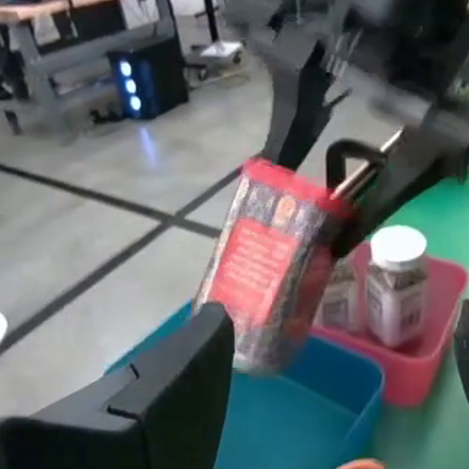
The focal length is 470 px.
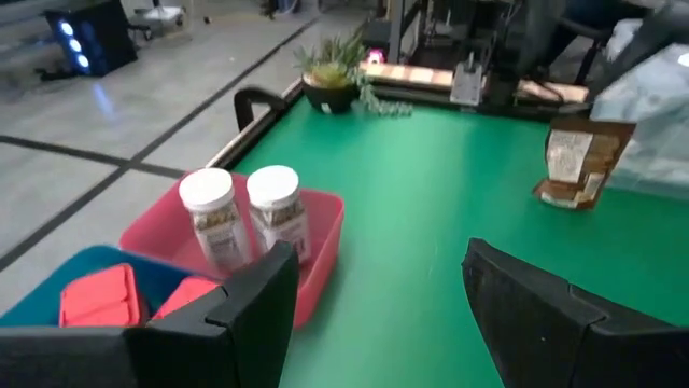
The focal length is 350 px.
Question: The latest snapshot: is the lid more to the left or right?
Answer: Left.

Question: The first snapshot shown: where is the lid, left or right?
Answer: Right.

